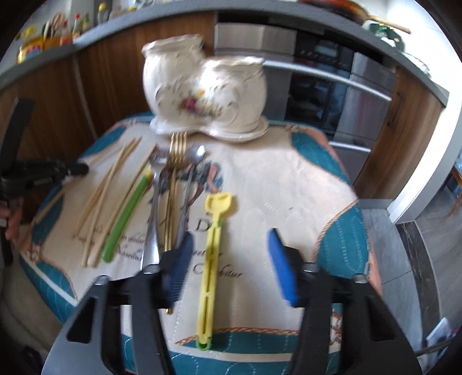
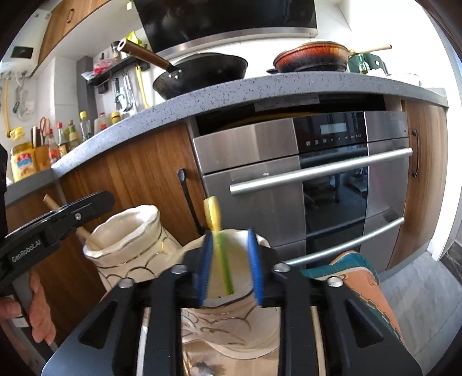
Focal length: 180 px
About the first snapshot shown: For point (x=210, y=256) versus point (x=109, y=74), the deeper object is point (x=109, y=74).
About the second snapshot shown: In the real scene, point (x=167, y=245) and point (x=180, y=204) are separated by 9.4 inches, point to point.
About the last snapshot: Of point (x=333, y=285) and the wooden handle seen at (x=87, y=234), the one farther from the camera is the wooden handle seen at (x=87, y=234).
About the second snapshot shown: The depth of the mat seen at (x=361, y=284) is 6.2 inches.
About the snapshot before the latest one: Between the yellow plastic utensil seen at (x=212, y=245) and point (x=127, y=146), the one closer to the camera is the yellow plastic utensil seen at (x=212, y=245).
